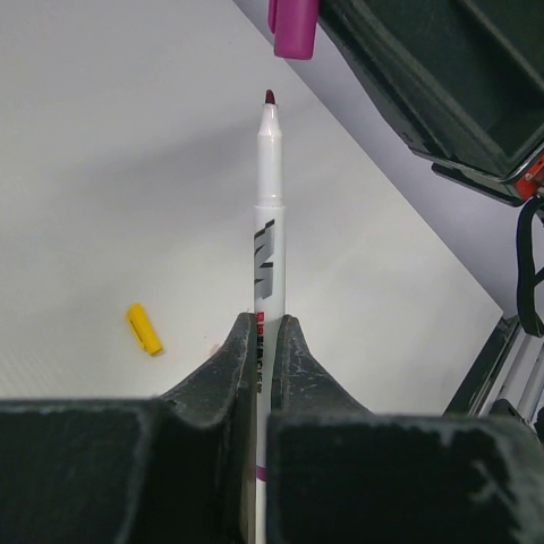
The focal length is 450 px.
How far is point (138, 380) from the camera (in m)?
0.32
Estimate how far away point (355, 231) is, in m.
0.55
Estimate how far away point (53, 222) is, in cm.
35.1
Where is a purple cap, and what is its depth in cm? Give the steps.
Pixel: (290, 17)
Edge pixels: (271, 30), (315, 30)
Apparent size = 315 - 271 = 44 px
Physical size: about 1.2 cm
Distance from the camera = focal length * physical size / apparent size = 450 * 1.2 / 44 = 12.3 cm
